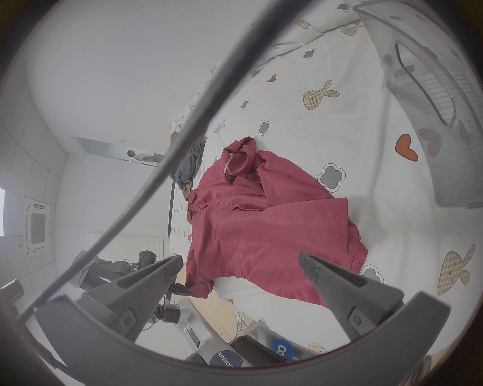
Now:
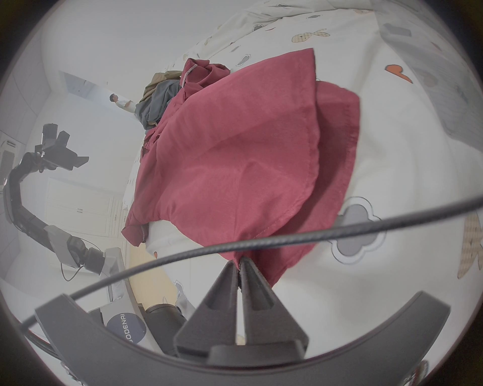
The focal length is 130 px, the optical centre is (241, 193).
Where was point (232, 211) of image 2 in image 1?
[302, 277]
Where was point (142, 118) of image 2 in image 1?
[175, 179]
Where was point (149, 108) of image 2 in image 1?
[180, 169]
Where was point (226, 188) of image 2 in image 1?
[294, 262]
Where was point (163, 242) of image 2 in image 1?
[241, 294]
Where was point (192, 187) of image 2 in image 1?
[263, 258]
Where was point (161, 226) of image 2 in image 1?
[233, 281]
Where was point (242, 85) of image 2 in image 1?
[306, 227]
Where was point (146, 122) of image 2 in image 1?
[181, 181]
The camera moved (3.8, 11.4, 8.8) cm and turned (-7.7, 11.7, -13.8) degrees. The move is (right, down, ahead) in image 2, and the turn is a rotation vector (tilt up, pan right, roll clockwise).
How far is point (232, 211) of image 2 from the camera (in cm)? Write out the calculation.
Same point in image 1: (302, 277)
Lens distortion: too large to triangulate
Depth ≈ 13.5 cm
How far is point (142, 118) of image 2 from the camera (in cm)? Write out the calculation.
Same point in image 1: (175, 179)
Lens distortion: too large to triangulate
Depth ≈ 53.2 cm
